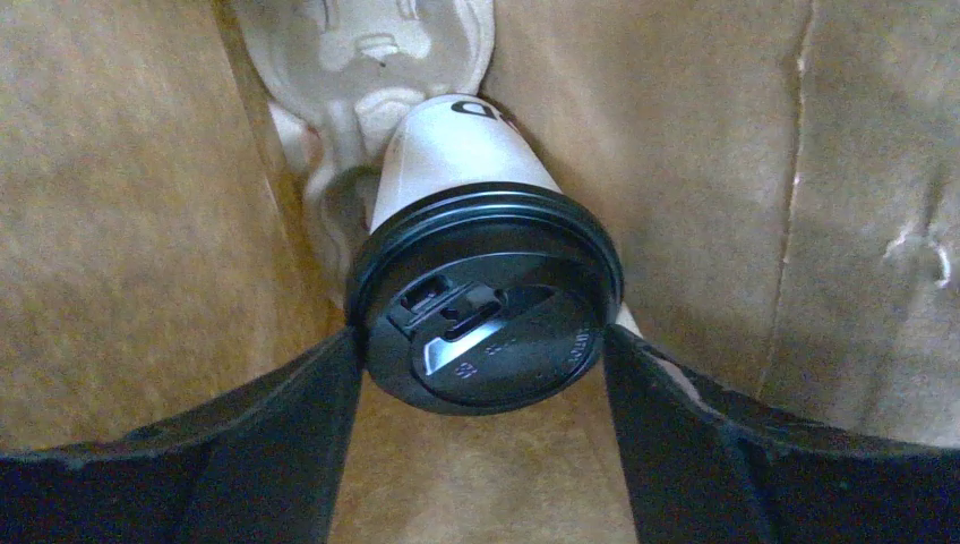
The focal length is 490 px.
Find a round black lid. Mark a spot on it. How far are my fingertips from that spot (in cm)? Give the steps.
Where the fingertips would meet: at (481, 335), depth ≈ 14.9 cm
Round black lid: at (485, 289), depth ≈ 13.5 cm
Ahead = object depth - fingertip depth = 13.5 - 14.9 = -1.4 cm
Right of the fingertips ≈ 0.1 cm
Down from the fingertips ≈ -1.4 cm
Total distance = √(ahead² + right² + down²) = √((-1.4)² + 0.1² + (-1.4)²) = 2.0 cm
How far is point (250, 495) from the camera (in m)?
0.079
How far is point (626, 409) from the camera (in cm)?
12.5
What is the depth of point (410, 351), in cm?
14.1
